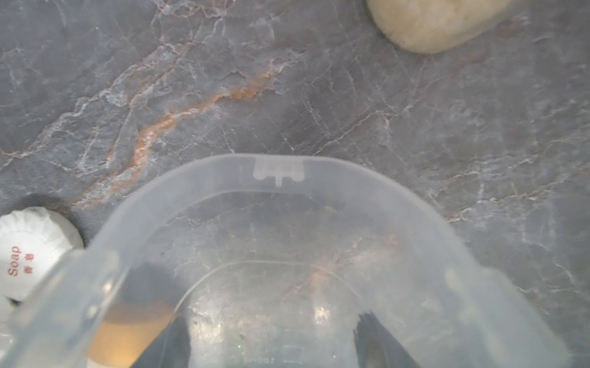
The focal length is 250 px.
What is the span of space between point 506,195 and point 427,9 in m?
0.102

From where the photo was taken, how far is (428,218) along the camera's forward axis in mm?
145

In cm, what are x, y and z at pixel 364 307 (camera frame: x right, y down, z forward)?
(3.9, 6.5, 14.5)

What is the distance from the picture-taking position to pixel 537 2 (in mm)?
139

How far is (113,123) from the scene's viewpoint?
119mm

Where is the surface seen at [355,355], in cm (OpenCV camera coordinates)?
(3.4, 9.3, 14.7)

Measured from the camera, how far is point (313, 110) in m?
0.131

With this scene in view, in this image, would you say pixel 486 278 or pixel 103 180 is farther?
pixel 486 278

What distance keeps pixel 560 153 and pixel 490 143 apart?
0.039m

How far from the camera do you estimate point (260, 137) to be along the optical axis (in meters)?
0.129

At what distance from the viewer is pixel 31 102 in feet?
0.370

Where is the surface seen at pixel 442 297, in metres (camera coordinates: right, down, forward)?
(0.083, 0.061, 0.151)

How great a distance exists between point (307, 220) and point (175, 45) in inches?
4.20

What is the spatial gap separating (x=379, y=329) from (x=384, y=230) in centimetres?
6.6

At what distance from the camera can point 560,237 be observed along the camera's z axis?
15.5cm

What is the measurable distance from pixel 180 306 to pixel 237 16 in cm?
14.6

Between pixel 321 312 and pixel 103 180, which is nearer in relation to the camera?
pixel 103 180

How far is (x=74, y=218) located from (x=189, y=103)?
0.084 m

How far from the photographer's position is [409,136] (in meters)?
0.138

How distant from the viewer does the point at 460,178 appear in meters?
0.144
